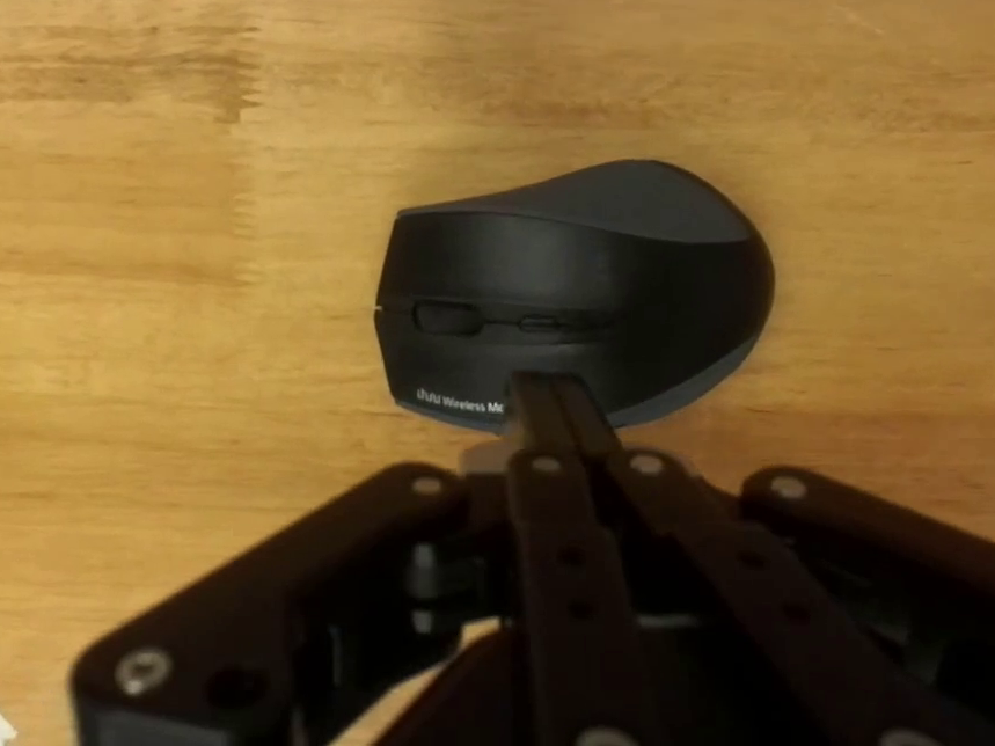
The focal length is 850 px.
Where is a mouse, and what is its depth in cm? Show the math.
Location: (546, 260)
Edges: (382, 349), (770, 259)
Apparent size = sqrt((770 - 382)^2 + (349 - 259)^2) = 398 px
True size ≈ 10.2 cm
Distance from the camera = focal length * true size / apparent size = 850 * 10.2 / 398 = 21.8 cm
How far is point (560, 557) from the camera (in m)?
0.097
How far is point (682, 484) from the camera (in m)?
0.122
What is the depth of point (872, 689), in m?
0.075
